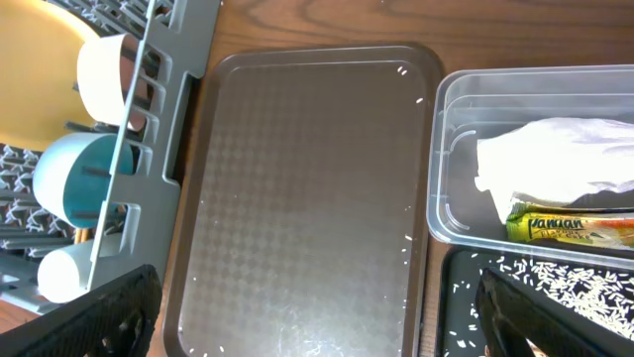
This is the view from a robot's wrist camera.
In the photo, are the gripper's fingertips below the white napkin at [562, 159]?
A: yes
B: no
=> A
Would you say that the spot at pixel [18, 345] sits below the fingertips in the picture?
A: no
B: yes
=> B
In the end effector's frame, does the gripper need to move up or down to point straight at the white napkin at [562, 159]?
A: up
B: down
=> B
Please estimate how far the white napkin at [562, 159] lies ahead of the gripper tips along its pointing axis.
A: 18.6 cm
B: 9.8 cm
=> A
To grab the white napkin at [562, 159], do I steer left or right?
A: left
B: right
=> B
